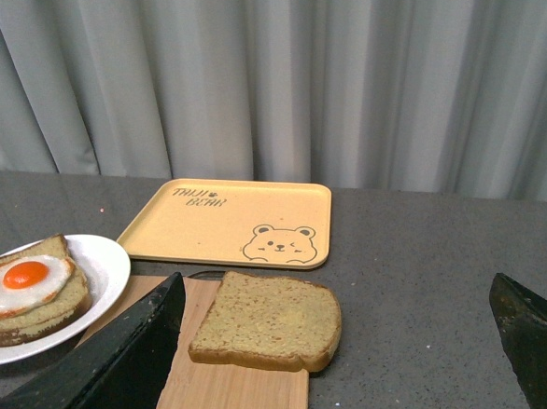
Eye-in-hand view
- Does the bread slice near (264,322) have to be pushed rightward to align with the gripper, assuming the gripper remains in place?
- yes
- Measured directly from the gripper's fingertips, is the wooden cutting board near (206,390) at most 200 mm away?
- no
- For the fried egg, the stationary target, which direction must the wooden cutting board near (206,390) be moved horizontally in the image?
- left
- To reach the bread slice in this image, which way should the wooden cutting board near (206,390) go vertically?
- up
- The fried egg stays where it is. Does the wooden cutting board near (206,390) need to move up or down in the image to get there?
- up
